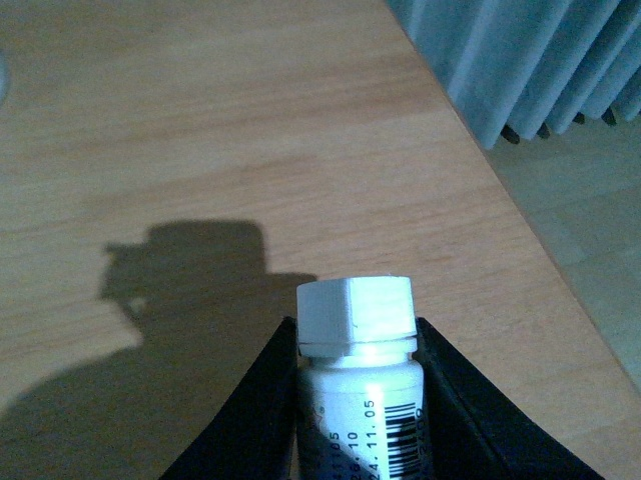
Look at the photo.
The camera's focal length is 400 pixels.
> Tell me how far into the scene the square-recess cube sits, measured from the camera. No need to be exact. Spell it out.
not in the image
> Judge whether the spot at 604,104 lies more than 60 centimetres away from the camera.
yes
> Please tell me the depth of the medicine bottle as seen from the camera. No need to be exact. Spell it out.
seven centimetres
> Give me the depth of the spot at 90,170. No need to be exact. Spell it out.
nineteen centimetres
